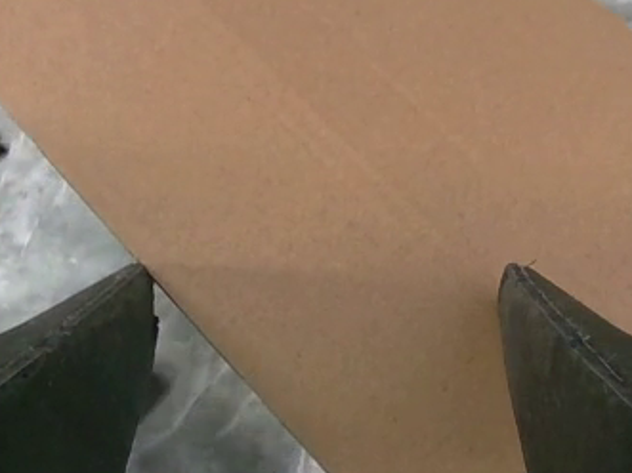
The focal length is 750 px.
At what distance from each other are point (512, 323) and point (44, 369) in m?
0.08

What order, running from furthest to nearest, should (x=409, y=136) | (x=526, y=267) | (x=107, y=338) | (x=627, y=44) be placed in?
(x=627, y=44) → (x=409, y=136) → (x=526, y=267) → (x=107, y=338)

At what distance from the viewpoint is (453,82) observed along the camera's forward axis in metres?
0.18

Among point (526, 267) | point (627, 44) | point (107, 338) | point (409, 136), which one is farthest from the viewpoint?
point (627, 44)

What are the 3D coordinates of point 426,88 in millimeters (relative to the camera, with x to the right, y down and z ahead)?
(26, -35, 175)

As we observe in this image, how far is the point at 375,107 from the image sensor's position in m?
0.17

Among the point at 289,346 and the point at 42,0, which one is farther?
the point at 42,0

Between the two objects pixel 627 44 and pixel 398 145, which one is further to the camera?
pixel 627 44

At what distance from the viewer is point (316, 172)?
0.511 feet

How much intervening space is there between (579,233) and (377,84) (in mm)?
56

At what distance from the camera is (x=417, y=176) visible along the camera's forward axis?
0.16 meters

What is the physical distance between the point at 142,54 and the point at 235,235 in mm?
47

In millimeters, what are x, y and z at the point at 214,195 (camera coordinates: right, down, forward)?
(-20, -8, 152)

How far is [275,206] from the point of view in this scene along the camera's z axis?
0.15 metres

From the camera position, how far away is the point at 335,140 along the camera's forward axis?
0.16 meters

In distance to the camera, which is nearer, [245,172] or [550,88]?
[245,172]

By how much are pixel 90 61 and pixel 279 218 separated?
5.4cm

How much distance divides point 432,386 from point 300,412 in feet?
0.08

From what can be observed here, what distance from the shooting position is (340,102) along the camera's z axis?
168 mm

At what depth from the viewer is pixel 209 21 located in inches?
6.59

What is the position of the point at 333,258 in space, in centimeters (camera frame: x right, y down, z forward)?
(0.3, 0.4, 15.0)

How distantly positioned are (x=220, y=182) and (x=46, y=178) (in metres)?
0.18

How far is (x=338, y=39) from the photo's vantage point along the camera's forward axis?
17.9 cm
